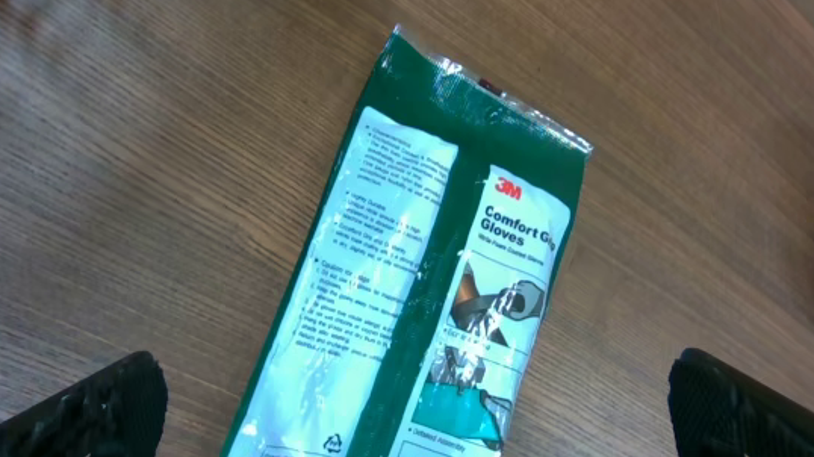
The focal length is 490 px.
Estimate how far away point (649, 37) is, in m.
0.330
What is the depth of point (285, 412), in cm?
20.7
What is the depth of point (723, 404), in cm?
7.7
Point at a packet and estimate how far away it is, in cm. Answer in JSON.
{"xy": [383, 386], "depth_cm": 22.2}
